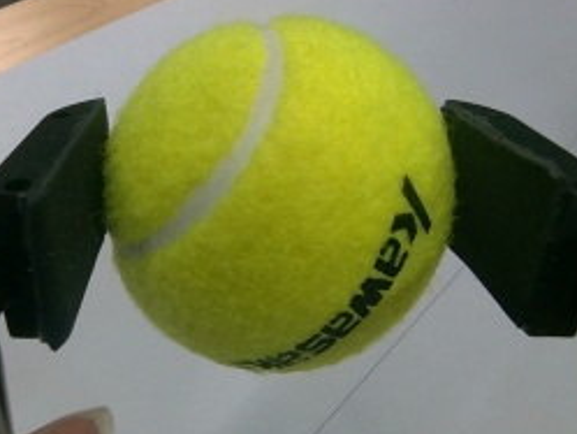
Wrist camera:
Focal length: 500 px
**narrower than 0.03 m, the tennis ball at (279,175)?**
no

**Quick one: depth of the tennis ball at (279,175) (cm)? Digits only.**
7.7

